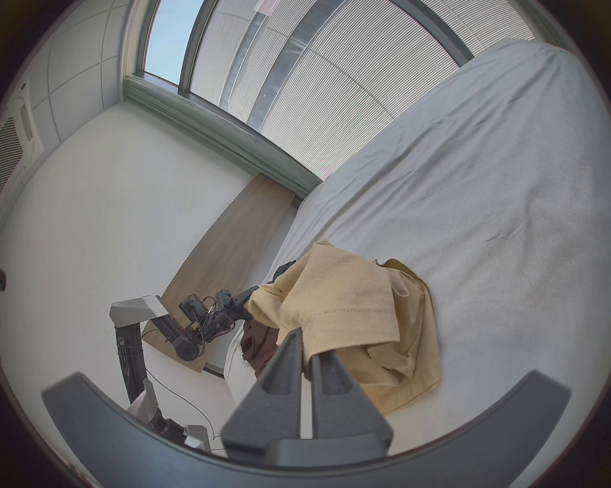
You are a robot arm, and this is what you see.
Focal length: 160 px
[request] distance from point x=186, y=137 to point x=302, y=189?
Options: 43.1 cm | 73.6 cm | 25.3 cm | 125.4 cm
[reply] 125.4 cm
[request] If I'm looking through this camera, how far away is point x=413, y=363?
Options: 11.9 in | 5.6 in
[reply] 5.6 in
